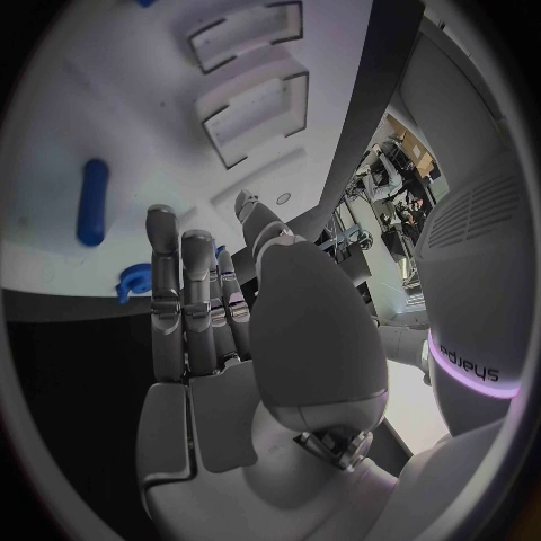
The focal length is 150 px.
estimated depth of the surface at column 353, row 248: 145.4 centimetres
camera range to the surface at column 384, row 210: 240.8 centimetres
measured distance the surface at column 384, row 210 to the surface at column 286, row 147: 338.1 centimetres
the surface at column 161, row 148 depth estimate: 7.3 centimetres
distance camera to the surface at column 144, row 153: 6.8 centimetres
